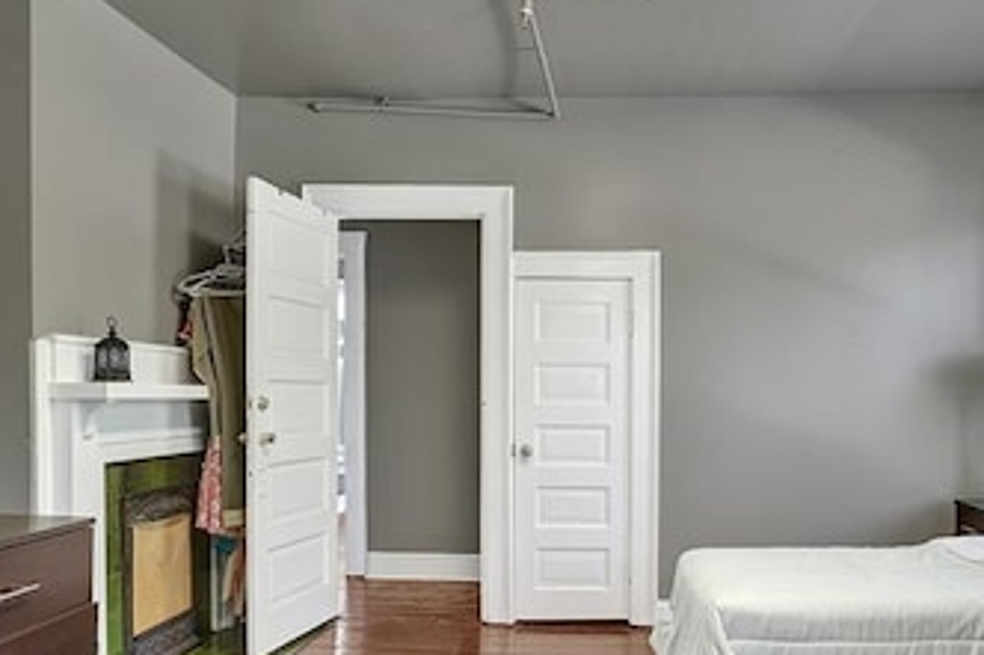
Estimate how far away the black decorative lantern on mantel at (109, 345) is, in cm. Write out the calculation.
Opposite edges: (112, 316), (111, 382)
True span: about 25.3 cm
Span in the image = sqrt((112 - 111)^2 + (382 - 316)^2) = 66 px
Focal length: about 880 px
Depth = focal length * true span / span in the image = 880 * 25.3 / 66 = 337.3 cm
